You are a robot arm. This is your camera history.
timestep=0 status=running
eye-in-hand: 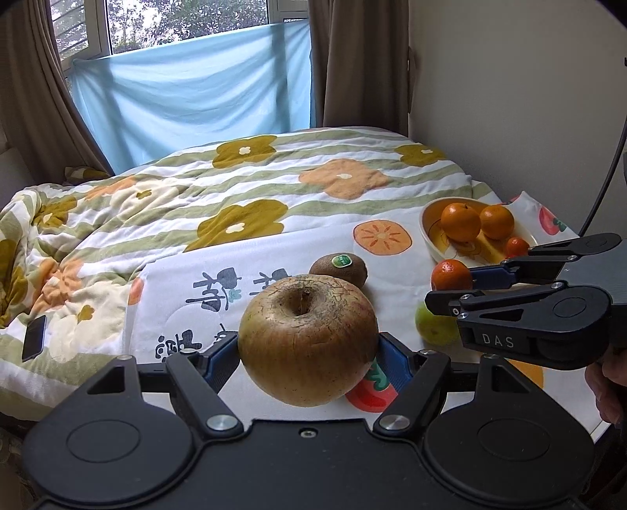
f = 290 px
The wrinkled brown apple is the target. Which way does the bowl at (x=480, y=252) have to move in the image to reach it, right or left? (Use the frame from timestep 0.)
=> Left
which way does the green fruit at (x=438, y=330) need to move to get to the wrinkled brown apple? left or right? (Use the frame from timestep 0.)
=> Left
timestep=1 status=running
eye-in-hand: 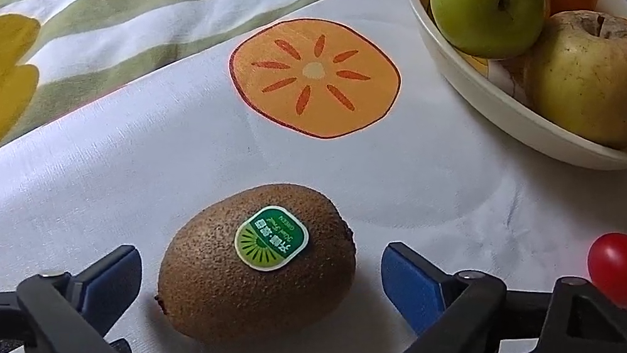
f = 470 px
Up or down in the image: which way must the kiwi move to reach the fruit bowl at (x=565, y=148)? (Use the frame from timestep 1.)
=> Up
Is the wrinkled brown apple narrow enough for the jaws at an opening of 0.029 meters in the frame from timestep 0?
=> No
